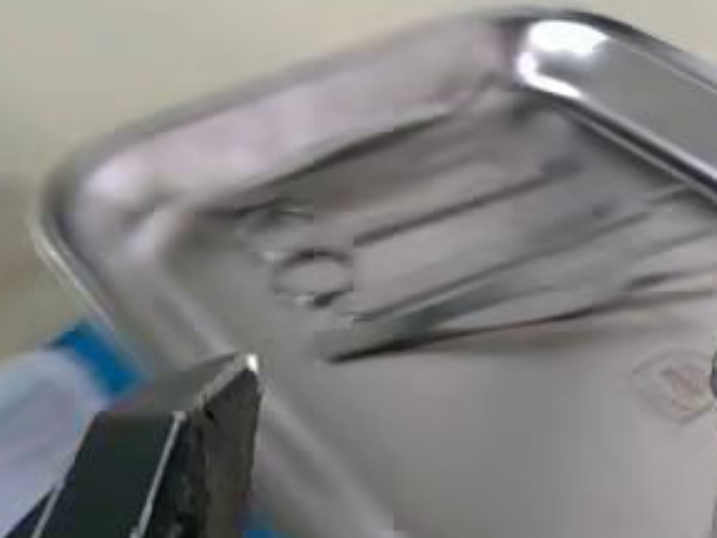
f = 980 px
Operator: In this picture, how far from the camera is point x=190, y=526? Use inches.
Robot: 3
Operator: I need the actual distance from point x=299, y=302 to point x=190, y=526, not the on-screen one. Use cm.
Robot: 19
